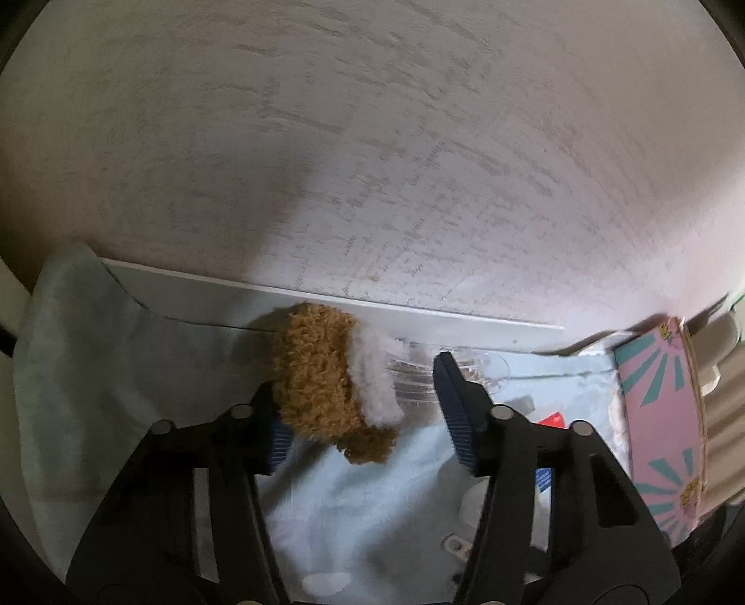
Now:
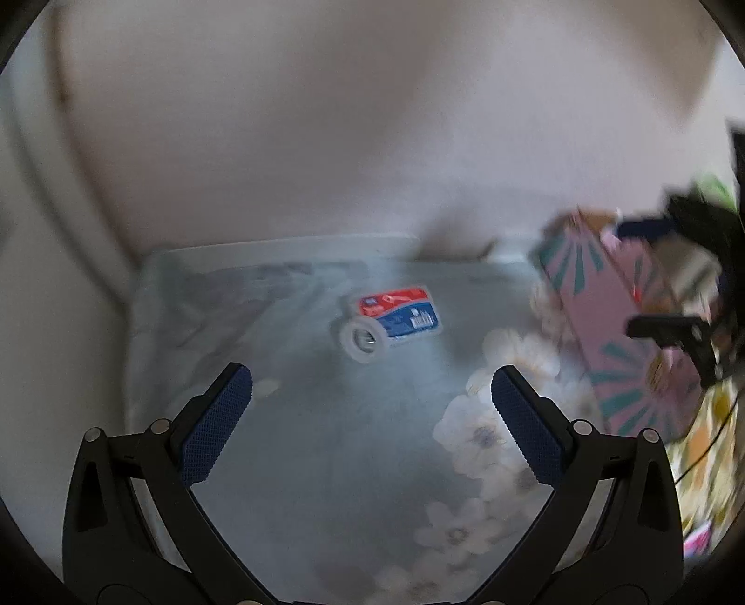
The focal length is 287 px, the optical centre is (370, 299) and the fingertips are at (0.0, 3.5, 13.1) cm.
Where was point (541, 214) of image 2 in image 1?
[646, 313]
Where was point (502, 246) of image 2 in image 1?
[601, 340]
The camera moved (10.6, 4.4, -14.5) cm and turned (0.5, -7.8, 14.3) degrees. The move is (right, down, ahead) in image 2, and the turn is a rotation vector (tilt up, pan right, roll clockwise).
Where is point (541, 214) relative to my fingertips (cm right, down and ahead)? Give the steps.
Same point in image 1: (646, 313)
Lens distortion: too large to triangulate
Depth ≈ 26.6 cm
Right of the camera ≈ 18.9 cm
Down from the camera ≈ -9.4 cm
Offset = (right, down, depth) - fingertips = (18.9, -9.4, 26.6) - (0.0, 3.5, 13.1) = (18.9, -12.9, 13.5) cm
If I closed now, would that point be between the fingertips? no
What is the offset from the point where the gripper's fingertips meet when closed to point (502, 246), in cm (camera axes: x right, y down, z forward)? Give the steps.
Same point in image 1: (601, 340)
Lens distortion: too large to triangulate
Depth ≈ 30.1 cm
Right of the camera ≈ 15.2 cm
Down from the camera ≈ -6.1 cm
Offset = (right, down, depth) - fingertips = (15.2, -6.1, 30.1) - (0.0, 3.5, 13.1) = (15.2, -9.6, 17.0) cm
If I closed now, would that point be between the fingertips? no
